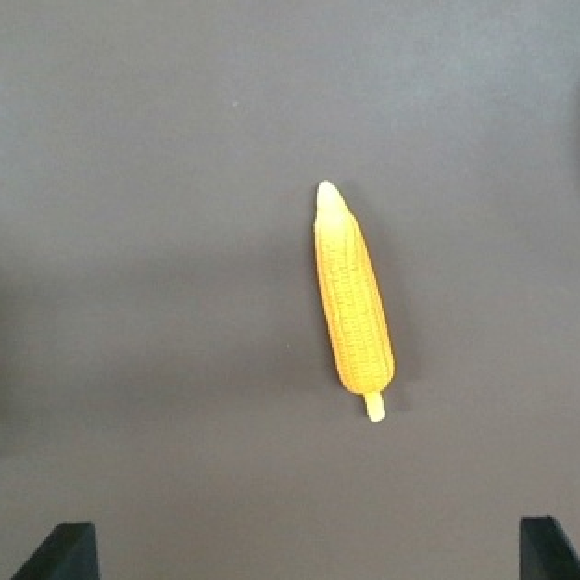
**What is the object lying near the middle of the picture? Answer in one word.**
Corn

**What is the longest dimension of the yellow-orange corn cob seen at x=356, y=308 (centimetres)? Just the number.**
20.8

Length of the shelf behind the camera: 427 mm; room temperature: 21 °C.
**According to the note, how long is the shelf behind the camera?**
427 mm

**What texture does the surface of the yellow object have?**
It is covered in rows of small bumps that look like kernels.

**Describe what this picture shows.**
A yellow corn cob lies on a plain grey surface, with two dark gripper tips showing at the bottom corners.

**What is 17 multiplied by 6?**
17 multiplied by 6 is 102.

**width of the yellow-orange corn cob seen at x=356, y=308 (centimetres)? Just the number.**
4.6

